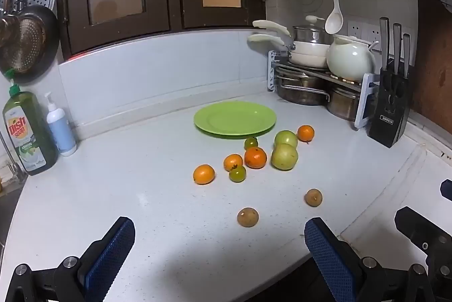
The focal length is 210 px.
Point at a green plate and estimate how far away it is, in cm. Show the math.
Pixel: (235, 119)
Edge pixels: (194, 118), (276, 118)
Apparent size = 276 - 194 = 82 px
Physical size: about 22.0 cm
Distance = focal length * physical size / apparent size = 210 * 22.0 / 82 = 56.3 cm
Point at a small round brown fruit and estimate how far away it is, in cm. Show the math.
Pixel: (247, 217)
Edge pixels: (237, 215), (258, 219)
Apparent size = sqrt((258 - 237)^2 + (219 - 215)^2) = 21 px
Physical size: about 2.9 cm
Distance = focal length * physical size / apparent size = 210 * 2.9 / 21 = 29.0 cm
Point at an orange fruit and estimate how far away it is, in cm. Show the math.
Pixel: (254, 155)
Edge pixels: (244, 157), (266, 157)
Apparent size = 266 - 244 = 22 px
Physical size: about 4.2 cm
Distance = focal length * physical size / apparent size = 210 * 4.2 / 22 = 40.1 cm
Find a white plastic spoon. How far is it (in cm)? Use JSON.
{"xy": [334, 22], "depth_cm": 48.6}
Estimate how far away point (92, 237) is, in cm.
26.3
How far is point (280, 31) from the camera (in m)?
0.59
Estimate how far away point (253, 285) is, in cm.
20.6
